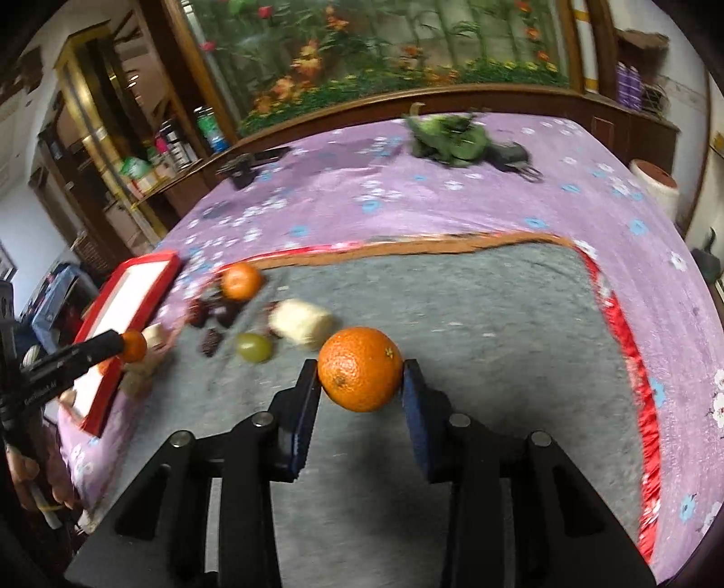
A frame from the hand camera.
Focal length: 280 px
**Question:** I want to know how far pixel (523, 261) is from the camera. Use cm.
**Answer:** roughly 18.1 centimetres

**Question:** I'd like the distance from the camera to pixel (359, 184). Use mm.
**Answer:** roughly 352 millimetres

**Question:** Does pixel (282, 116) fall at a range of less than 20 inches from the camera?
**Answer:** no

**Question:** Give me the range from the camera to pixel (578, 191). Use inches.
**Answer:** roughly 8.9 inches

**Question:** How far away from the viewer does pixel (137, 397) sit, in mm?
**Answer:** roughly 204 millimetres

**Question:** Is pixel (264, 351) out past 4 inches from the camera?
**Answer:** yes

